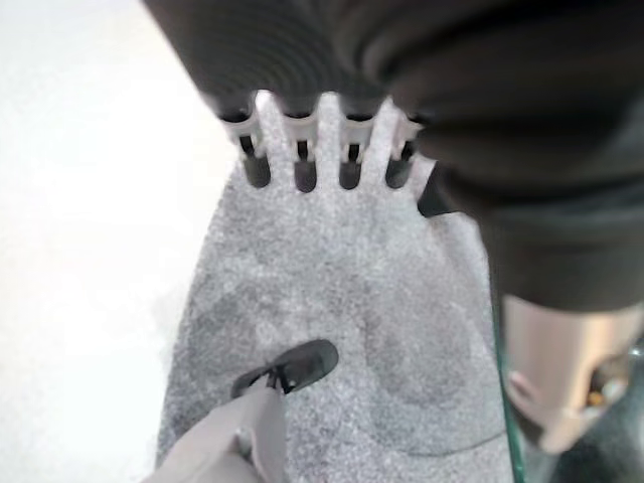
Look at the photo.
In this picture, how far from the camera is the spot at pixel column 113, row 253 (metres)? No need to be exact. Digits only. 0.58
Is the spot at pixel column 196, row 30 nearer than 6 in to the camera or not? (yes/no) yes
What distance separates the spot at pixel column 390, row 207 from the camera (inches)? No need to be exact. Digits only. 27
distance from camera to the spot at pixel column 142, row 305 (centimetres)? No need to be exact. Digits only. 57
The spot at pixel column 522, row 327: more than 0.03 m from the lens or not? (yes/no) yes
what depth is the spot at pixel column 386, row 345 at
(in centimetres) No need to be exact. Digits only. 62
